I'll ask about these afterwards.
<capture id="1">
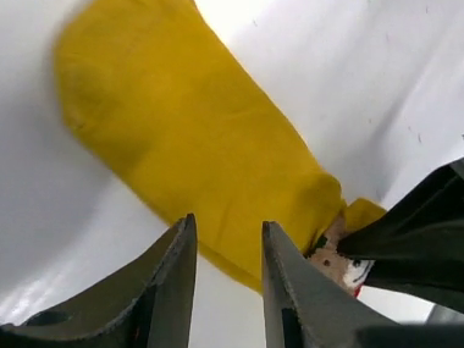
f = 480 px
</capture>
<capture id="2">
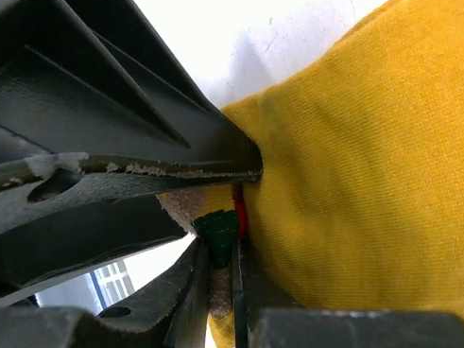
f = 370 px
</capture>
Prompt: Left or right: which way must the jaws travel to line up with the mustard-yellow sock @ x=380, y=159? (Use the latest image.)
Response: Right.

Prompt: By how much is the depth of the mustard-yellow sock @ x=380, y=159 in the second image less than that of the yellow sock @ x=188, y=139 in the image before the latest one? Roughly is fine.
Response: 13 centimeters.

